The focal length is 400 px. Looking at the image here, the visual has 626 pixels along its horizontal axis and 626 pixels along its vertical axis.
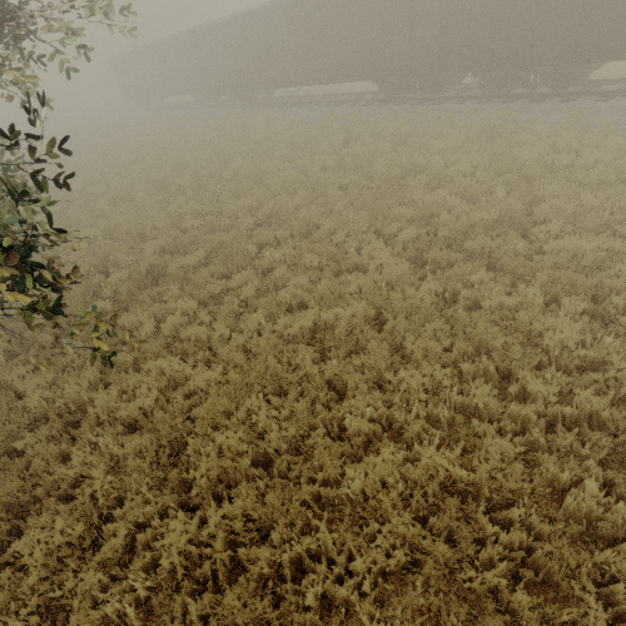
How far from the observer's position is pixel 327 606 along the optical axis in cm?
371

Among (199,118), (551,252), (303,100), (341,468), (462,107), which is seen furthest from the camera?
(199,118)

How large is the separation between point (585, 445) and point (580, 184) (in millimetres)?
7744

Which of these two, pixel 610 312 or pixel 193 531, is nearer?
pixel 193 531

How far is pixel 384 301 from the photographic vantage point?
23.6 ft

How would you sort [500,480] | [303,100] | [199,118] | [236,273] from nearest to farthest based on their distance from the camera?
[500,480] < [236,273] < [303,100] < [199,118]

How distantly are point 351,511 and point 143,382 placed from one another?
4248 mm

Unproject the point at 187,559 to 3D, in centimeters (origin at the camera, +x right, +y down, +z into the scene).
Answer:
(-145, 283, 436)

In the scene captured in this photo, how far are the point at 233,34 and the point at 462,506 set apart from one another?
93.8ft

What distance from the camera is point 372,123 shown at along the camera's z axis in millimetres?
17460

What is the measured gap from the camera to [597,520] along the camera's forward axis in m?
3.97

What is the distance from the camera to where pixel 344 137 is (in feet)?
56.1

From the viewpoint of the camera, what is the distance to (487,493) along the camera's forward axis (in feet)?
13.2

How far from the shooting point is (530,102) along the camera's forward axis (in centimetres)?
1518

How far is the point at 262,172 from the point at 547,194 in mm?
9761

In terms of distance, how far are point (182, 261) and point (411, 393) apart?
6813 mm

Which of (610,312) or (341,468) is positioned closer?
(341,468)

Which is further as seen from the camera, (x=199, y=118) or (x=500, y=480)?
(x=199, y=118)

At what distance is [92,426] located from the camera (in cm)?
622

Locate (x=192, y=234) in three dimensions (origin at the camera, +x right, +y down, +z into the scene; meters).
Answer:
(-3.49, -2.20, 11.55)

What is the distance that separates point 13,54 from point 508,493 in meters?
11.0
